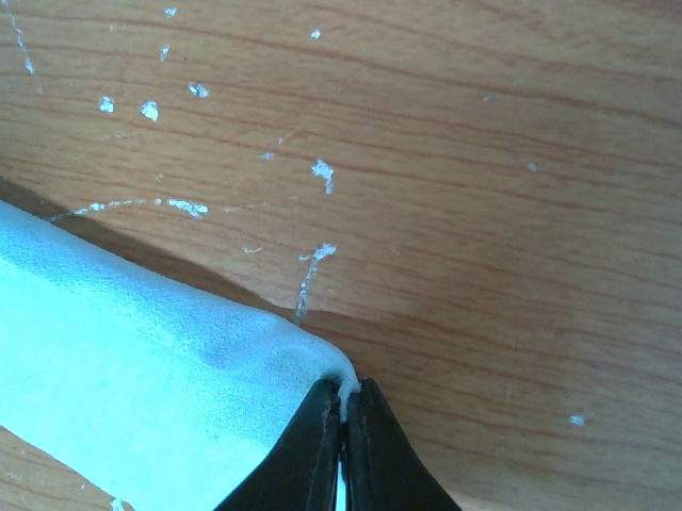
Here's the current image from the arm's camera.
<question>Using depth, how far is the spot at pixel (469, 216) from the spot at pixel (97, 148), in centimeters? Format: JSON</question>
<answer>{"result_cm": 9.1}</answer>
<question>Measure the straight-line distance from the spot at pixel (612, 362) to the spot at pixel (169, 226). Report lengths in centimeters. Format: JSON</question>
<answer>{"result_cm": 10.3}</answer>
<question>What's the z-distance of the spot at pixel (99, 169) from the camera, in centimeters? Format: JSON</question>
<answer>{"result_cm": 10.4}</answer>
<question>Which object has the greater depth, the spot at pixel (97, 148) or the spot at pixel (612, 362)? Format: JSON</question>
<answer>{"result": "spot at pixel (97, 148)"}</answer>
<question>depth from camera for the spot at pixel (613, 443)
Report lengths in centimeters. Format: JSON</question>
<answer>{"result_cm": 8.6}</answer>
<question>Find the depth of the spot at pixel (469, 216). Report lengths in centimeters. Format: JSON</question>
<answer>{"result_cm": 8.6}</answer>
